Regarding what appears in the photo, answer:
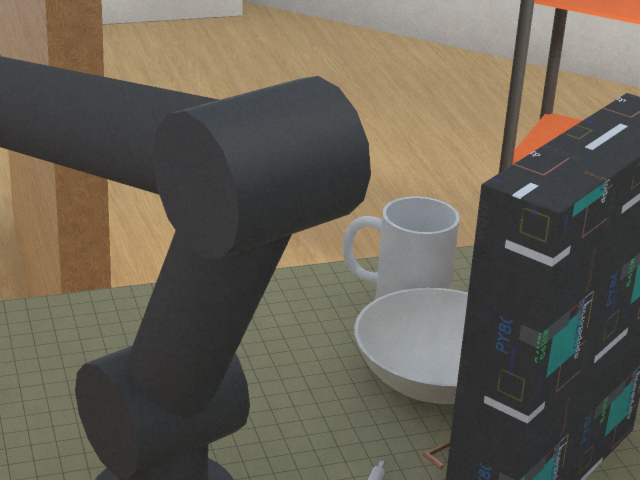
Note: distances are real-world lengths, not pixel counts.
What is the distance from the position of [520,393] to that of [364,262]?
0.443 meters

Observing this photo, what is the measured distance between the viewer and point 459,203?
308.8cm

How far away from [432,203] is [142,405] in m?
0.453

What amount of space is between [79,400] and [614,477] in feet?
1.409

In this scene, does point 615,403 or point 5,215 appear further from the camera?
point 5,215

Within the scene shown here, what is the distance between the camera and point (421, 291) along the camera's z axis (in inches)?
47.68

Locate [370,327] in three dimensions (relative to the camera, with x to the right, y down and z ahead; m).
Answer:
(0.044, 0.077, 1.181)

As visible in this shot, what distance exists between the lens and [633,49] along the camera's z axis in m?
3.691

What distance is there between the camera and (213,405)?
910mm

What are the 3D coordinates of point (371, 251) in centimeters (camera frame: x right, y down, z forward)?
(11.0, 2.5, 287.9)

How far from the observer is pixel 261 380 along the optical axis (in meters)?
1.158

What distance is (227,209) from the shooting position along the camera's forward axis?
0.704m

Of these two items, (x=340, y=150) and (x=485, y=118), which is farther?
(x=485, y=118)

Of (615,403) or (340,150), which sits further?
(615,403)

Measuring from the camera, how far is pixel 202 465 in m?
0.945

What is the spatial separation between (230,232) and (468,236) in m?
2.279

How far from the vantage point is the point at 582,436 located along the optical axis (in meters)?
1.022
